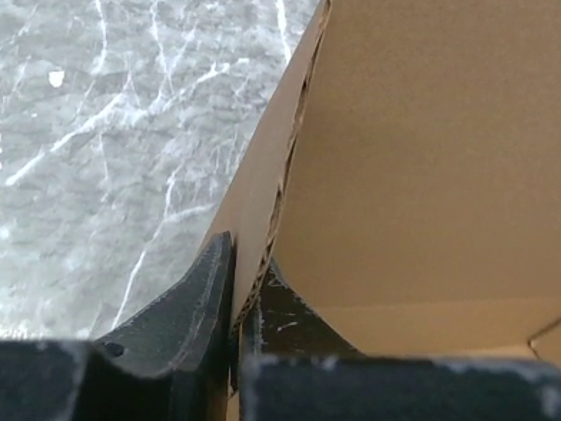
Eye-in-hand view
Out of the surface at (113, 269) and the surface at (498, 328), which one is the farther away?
the surface at (498, 328)
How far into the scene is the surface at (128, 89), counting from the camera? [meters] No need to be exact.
I'd estimate 0.33 meters.
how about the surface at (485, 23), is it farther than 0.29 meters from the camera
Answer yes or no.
No.
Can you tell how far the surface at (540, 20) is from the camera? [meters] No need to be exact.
About 0.14 meters from the camera.
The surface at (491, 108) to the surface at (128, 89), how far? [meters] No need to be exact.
approx 0.23 meters
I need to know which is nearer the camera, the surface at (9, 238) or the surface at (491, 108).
It looks like the surface at (491, 108) is nearer.
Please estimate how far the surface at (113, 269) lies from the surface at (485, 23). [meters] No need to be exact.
They're about 0.22 meters apart.
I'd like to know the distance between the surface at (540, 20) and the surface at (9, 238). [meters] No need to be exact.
Estimated: 0.25 meters.
